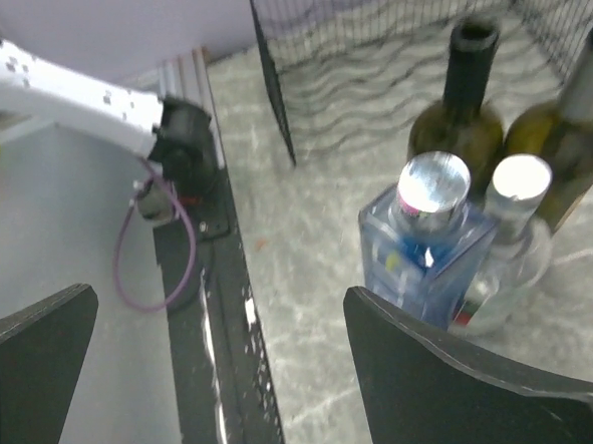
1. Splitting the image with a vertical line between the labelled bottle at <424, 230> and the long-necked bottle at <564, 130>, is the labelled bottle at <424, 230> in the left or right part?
left
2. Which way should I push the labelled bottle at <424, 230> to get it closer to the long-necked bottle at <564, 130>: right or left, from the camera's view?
right
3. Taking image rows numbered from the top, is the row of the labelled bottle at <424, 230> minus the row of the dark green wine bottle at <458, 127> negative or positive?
positive
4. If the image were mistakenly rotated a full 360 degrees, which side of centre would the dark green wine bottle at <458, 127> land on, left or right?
right
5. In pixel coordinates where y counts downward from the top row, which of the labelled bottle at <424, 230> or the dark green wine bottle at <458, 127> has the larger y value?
the labelled bottle
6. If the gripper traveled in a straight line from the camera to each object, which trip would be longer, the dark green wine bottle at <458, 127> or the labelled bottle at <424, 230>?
the dark green wine bottle
